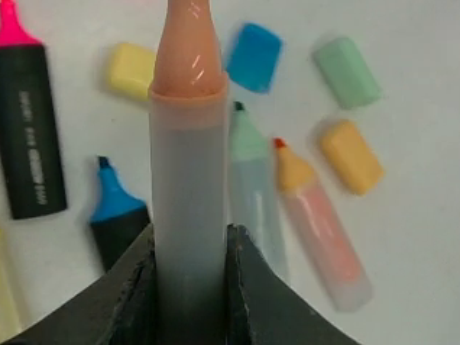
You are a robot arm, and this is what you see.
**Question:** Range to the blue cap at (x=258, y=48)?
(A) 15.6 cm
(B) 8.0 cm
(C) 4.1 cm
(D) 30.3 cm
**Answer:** (D)

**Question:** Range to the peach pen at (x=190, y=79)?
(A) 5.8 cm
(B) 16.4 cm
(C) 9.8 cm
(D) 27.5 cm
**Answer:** (C)

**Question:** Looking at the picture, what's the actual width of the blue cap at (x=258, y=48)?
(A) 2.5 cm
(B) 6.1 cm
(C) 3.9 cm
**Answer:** (A)

